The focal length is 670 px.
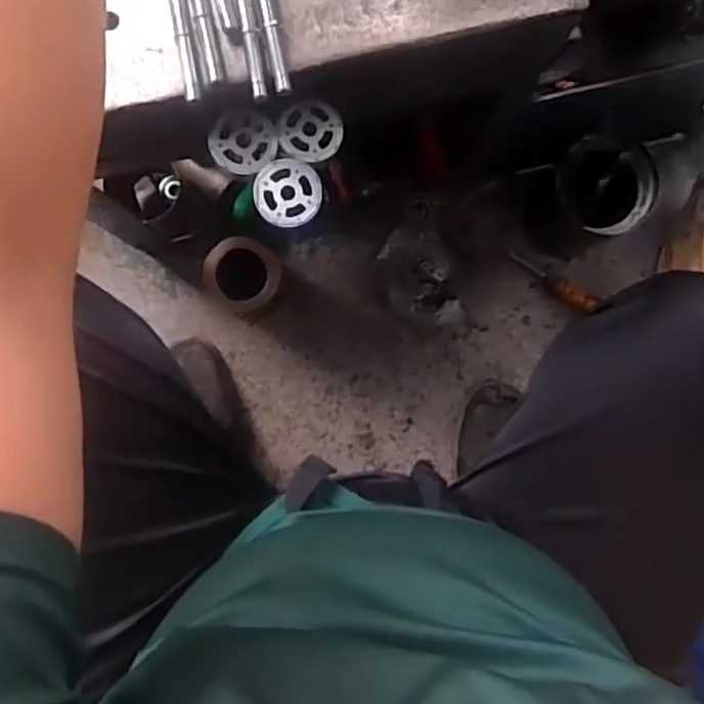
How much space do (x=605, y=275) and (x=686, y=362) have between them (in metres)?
0.49

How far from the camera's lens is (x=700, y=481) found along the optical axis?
47.9 centimetres

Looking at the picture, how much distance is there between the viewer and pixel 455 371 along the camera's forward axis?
3.001 feet

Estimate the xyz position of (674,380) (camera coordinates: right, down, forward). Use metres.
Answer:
(0.230, 0.020, 0.480)

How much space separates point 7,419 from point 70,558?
0.06m

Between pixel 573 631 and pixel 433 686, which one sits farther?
pixel 573 631

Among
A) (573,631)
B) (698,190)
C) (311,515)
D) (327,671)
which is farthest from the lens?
(698,190)

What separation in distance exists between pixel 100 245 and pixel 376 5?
0.56 metres

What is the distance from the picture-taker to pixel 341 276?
92.6cm

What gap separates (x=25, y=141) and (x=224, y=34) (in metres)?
0.30

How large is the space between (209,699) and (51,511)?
9.9cm

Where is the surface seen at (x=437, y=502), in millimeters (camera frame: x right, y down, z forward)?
(66, 116, 519)

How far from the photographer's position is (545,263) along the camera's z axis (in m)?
0.92

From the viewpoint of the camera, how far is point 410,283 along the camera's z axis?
2.794ft

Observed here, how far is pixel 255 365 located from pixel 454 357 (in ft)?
0.89

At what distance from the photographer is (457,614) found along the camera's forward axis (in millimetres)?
381

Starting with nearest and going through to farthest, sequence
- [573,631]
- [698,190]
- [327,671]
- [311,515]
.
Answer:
[327,671] < [573,631] < [311,515] < [698,190]

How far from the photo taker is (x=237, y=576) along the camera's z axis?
0.42 metres

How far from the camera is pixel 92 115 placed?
0.884 ft

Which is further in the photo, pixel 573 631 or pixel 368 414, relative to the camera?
pixel 368 414

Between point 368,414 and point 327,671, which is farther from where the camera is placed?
point 368,414

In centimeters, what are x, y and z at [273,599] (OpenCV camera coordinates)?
(-4.4, 14.0, 38.2)

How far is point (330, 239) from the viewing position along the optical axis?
0.94m
